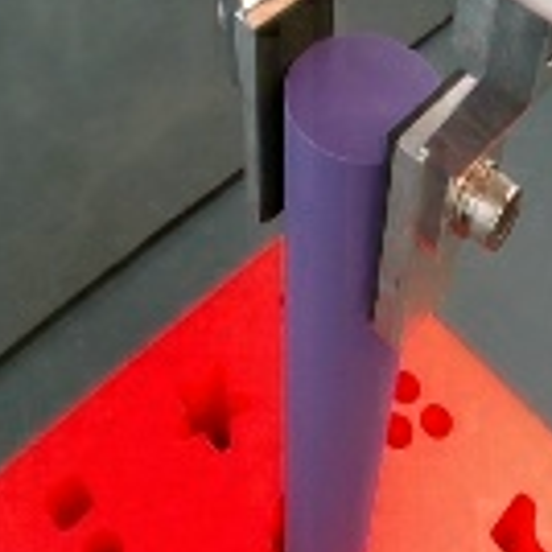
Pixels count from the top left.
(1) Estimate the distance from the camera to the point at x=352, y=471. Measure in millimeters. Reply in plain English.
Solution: The camera is 190 millimetres from the point at x=352, y=471.
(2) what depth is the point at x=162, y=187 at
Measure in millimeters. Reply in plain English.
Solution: About 417 millimetres.
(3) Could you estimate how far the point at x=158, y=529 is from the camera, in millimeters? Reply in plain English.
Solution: Roughly 267 millimetres.
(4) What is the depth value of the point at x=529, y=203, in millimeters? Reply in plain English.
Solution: Approximately 454 millimetres.
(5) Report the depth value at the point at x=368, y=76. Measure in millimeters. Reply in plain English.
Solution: Looks like 135 millimetres.
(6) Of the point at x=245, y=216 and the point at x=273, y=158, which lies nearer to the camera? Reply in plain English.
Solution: the point at x=273, y=158
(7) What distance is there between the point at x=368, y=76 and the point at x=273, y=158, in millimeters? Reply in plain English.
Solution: 25 millimetres
